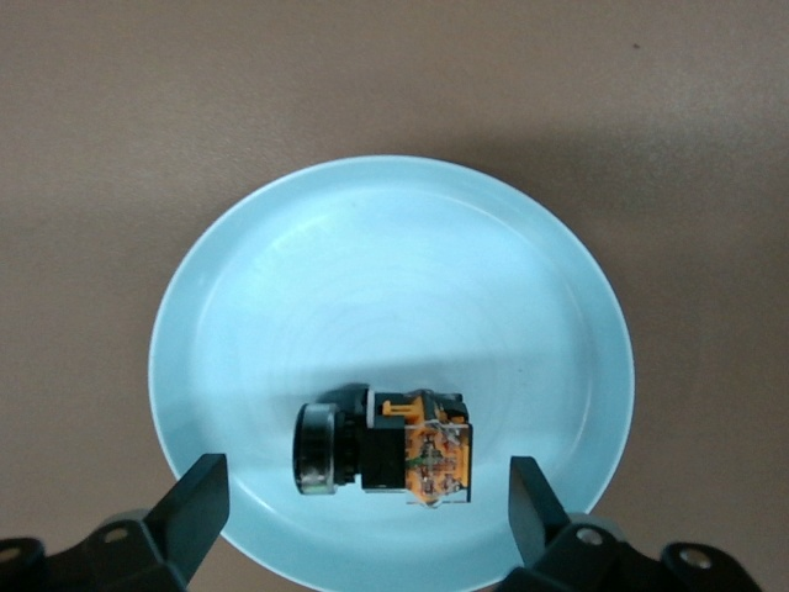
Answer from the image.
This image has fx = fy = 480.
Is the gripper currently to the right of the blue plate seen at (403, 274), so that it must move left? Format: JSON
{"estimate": false}
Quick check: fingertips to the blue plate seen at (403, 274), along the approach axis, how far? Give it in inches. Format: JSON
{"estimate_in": 1.1}
